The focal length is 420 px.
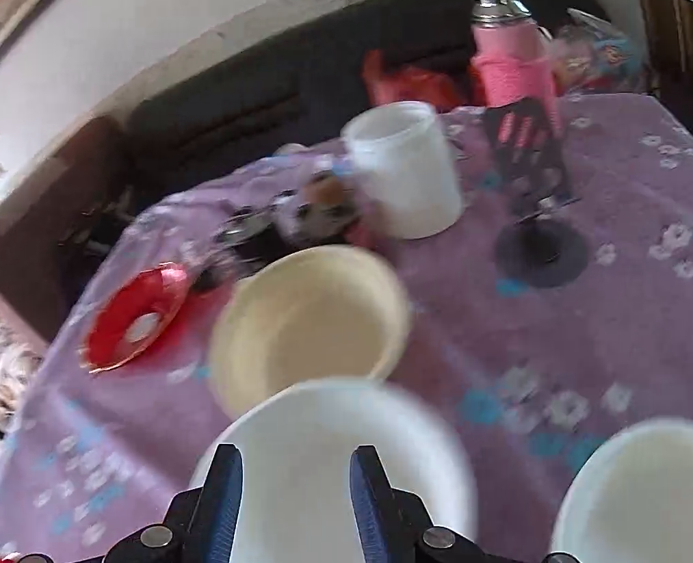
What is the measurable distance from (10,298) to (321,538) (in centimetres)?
143.1

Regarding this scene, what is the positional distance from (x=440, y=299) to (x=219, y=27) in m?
1.584

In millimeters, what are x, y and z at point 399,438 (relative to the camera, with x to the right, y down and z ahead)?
(29, 81, 209)

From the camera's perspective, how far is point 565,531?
13.5 centimetres

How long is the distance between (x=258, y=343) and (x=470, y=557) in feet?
0.903

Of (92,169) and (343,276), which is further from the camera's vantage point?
(92,169)

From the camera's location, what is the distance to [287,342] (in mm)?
335

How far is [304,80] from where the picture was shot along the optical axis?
1.303 metres

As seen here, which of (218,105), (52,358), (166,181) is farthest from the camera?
(166,181)

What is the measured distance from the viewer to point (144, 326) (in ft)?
1.518

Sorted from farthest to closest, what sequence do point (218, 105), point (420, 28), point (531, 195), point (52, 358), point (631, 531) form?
point (218, 105)
point (420, 28)
point (52, 358)
point (531, 195)
point (631, 531)

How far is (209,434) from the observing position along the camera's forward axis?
0.309 m

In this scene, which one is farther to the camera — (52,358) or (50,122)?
(50,122)

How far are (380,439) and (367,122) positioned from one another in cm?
27.5

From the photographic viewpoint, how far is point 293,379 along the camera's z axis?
0.319 meters

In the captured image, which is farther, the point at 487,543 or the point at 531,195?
the point at 531,195

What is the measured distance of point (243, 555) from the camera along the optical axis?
0.651 feet

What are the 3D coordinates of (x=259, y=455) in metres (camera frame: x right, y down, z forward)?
(-0.050, 0.101, 0.227)

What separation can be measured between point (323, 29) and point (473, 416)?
1.349 m

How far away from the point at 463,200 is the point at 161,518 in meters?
0.393

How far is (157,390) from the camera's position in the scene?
0.366 metres

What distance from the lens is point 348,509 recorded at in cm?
22.3

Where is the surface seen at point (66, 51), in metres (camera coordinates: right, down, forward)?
(-1.215, -1.138, 1.413)
